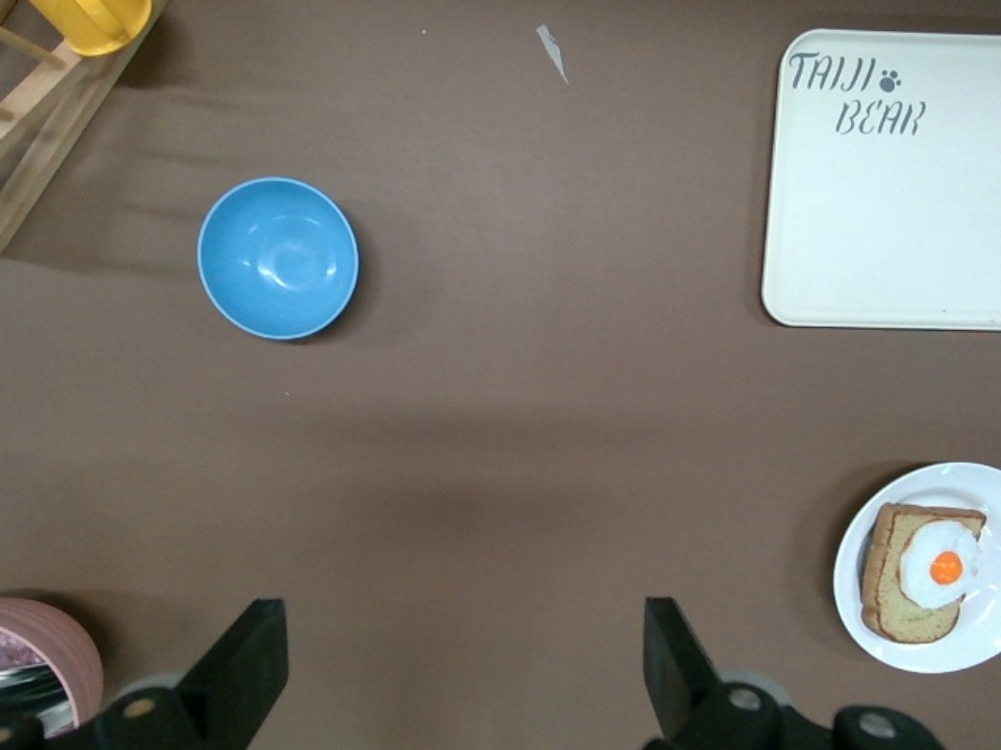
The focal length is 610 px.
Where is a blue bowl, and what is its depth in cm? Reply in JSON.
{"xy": [276, 242], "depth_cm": 54.0}
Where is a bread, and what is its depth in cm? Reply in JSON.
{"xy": [892, 616], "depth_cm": 58.8}
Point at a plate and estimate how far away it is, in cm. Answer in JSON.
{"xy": [950, 485], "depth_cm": 58.7}
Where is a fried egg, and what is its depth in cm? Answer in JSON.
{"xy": [940, 561], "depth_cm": 58.0}
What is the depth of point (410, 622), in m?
0.612
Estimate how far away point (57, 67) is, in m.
0.477
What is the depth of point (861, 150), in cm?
56.0
